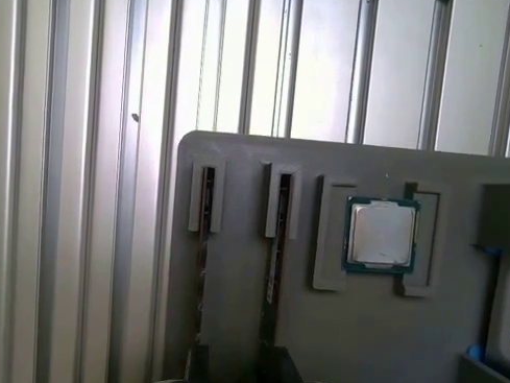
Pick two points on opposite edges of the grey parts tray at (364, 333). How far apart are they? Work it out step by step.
Physical span ≈ 17.2 cm
Edge pixels: (171, 256), (492, 285)
Span in the image = √((492 - 171)² + (285 - 256)²) = 322 px
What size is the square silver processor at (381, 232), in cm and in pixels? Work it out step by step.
Physical span ≈ 3.4 cm
Edge pixels: (378, 268), (384, 201)
Span in the image = √((384 - 378)² + (268 - 201)²) = 67 px
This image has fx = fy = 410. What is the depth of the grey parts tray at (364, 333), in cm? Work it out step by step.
Depth = focal length · physical span / span in the image = 410 · 17.2 / 322 = 21.9 cm
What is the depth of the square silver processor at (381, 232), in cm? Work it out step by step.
Depth = focal length · physical span / span in the image = 410 · 3.4 / 67 = 20.8 cm
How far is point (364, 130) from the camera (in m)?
0.216
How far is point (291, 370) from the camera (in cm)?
13.0
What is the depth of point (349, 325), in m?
0.220
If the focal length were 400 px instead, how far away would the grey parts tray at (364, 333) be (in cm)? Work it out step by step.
Depth = focal length · physical span / span in the image = 400 · 17.2 / 322 = 21.4 cm
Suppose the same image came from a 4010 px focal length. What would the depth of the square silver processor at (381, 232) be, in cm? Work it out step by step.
Depth = focal length · physical span / span in the image = 4010 · 3.4 / 67 = 203.5 cm
